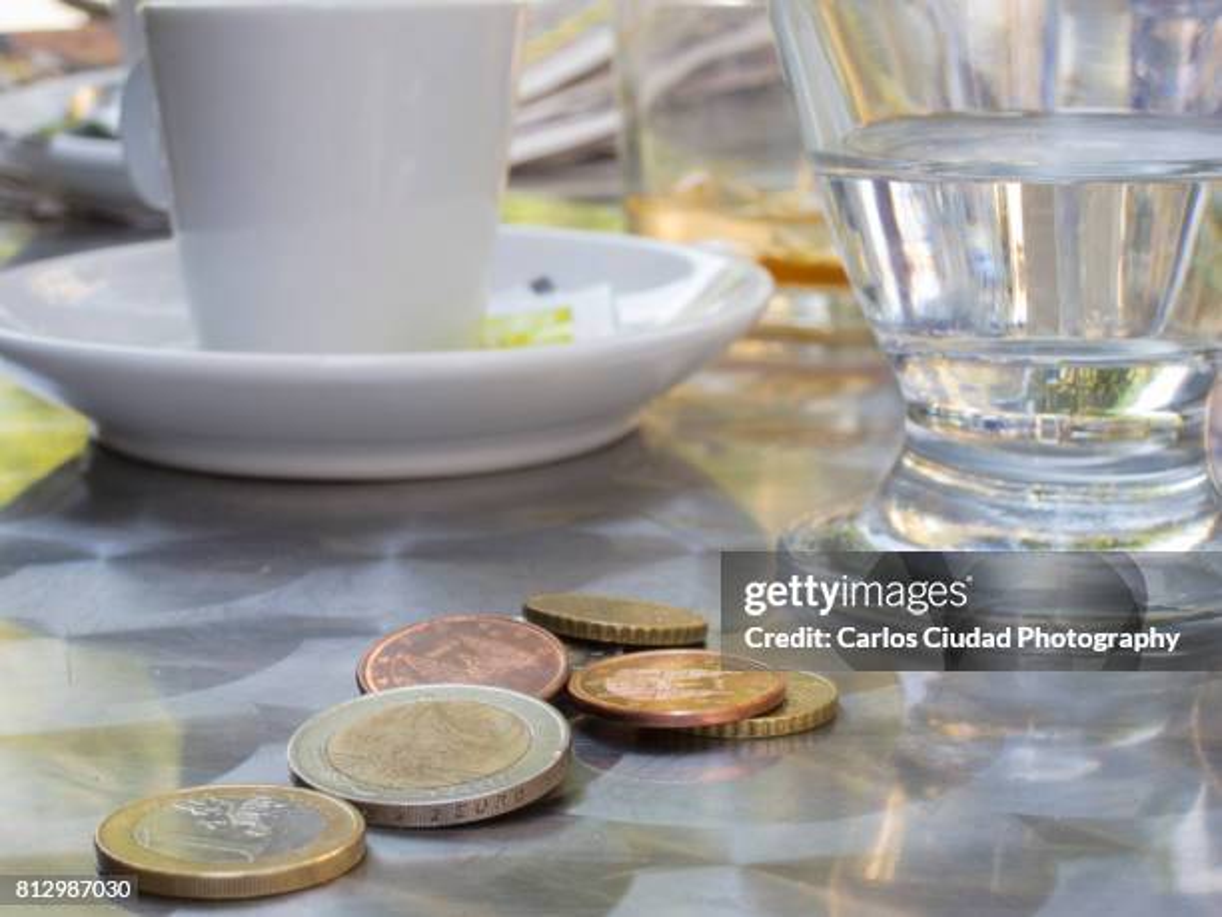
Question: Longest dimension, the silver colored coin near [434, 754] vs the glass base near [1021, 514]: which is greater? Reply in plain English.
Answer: The glass base is the bigger object.

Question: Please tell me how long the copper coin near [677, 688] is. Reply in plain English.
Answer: around 2.1 cm

